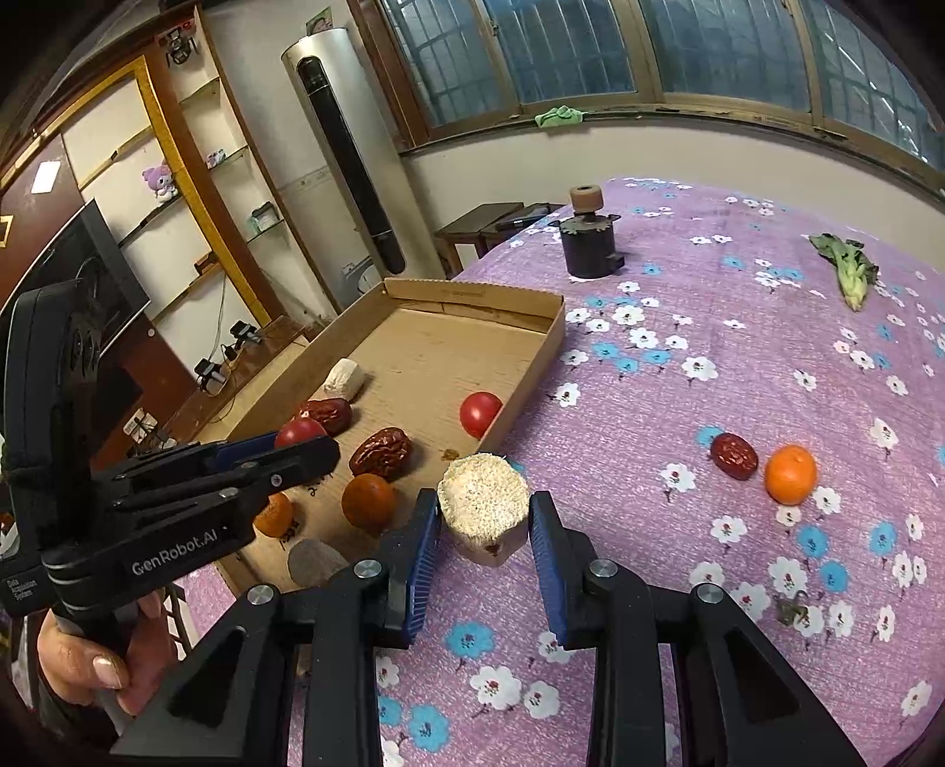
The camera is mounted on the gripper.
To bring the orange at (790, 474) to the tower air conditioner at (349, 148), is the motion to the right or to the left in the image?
Left
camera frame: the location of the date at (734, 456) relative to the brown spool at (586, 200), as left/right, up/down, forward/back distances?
1.4 inches to the right, 9.0 inches down, 5.6 inches back
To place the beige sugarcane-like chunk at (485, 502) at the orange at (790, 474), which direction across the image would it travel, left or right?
Right
